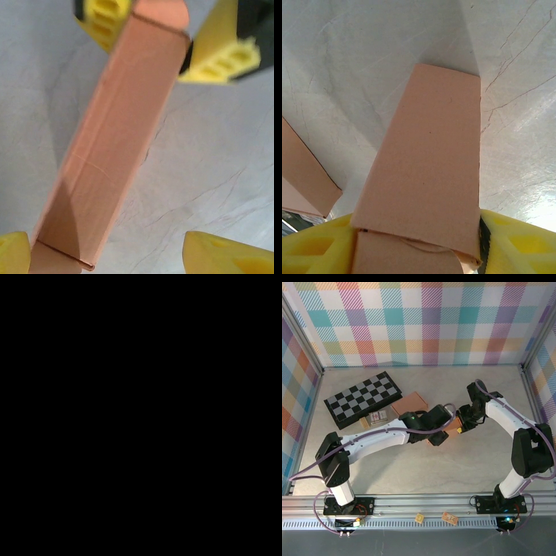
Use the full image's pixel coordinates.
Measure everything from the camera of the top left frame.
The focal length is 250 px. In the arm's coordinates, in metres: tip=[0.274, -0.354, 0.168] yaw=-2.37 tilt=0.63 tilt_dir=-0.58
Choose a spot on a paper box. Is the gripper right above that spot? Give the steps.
Paper box: pixel (114, 138)
Spot straight below the gripper: (129, 212)
Gap right in the picture ≈ -0.001 m
Gap up in the picture ≈ 0.051 m
Picture right, in the arm's axes = (cos(yaw), sin(yaw)) = (cos(-2.37), sin(-2.37)) = (-0.717, -0.697)
Picture up, in the arm's axes = (-sin(yaw), cos(yaw)) = (0.697, -0.717)
Move = gap right × picture right + gap up × picture up = -0.001 × (-0.717, -0.697) + 0.051 × (0.697, -0.717) = (0.036, -0.036) m
New position = tip + move = (0.274, -0.354) + (0.036, -0.036) = (0.310, -0.390) m
Length of the move = √(0.036² + (-0.036)²) = 0.051 m
Lined up (within 0.02 m)? 0.051 ≥ 0.02, so no
